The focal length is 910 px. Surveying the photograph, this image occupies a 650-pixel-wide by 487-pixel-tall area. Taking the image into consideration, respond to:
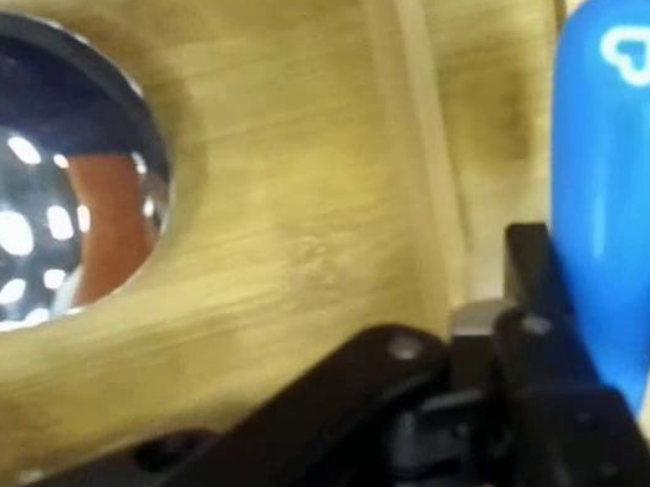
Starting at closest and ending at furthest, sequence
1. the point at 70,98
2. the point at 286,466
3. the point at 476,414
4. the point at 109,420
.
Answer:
1. the point at 286,466
2. the point at 476,414
3. the point at 70,98
4. the point at 109,420

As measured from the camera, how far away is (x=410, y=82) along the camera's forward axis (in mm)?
161

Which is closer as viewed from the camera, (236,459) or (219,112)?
(236,459)

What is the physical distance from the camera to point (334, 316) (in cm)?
21.3

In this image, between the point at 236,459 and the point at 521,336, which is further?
the point at 521,336

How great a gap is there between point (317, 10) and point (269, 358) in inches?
3.14

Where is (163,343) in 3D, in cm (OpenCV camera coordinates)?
(-3.5, 2.2, 21.1)

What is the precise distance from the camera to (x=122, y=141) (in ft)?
0.58

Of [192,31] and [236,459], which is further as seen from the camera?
[192,31]

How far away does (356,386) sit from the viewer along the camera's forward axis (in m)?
0.11

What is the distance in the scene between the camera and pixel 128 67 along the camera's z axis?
0.625 ft

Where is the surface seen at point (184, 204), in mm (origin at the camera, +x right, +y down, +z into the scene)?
(-30, -9, 202)

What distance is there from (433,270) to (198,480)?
0.10 m

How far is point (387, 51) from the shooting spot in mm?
176

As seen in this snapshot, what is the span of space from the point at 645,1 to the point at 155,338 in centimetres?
12.9

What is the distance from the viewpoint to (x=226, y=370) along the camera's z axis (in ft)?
0.70

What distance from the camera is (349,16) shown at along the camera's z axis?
192 mm

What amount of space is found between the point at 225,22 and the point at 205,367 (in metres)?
0.08

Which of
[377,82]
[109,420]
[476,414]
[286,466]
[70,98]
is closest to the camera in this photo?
[286,466]

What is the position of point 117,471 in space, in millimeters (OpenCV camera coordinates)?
(-40, 45, 192)

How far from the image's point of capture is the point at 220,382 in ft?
0.71

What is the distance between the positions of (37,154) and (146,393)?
67mm
